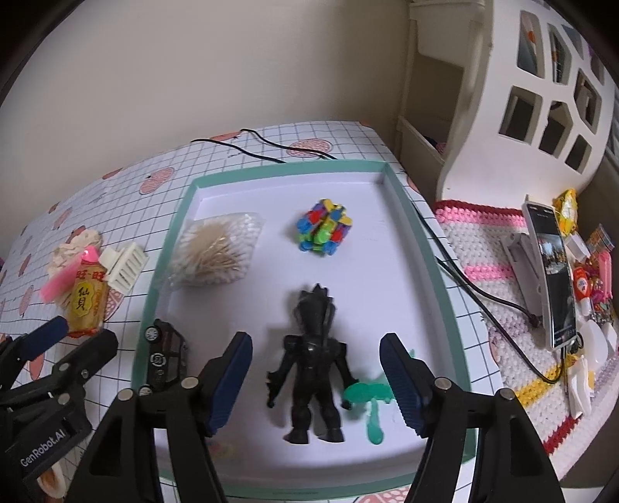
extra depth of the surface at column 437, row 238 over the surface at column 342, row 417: 85mm.
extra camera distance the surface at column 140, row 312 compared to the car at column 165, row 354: 49mm.
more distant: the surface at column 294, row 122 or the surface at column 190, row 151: The surface at column 294, row 122.
